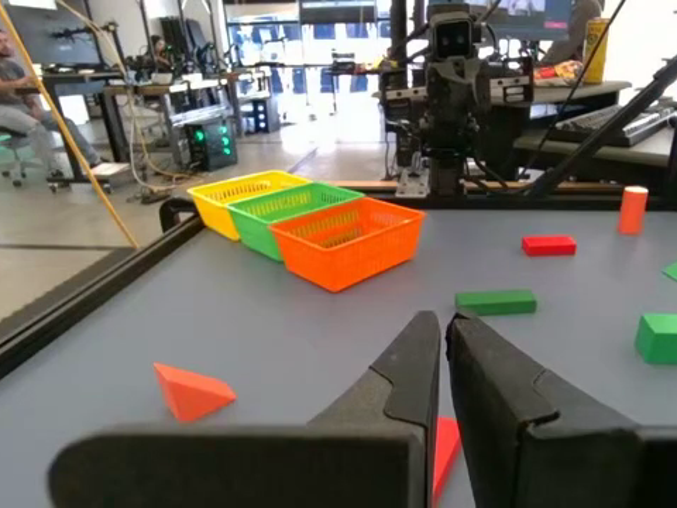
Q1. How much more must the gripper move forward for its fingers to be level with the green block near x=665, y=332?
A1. Roughly 0.215 m

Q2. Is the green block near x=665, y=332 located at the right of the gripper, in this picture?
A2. Yes

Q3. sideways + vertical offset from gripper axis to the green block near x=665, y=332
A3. Right: 0.194 m and down: 0.118 m

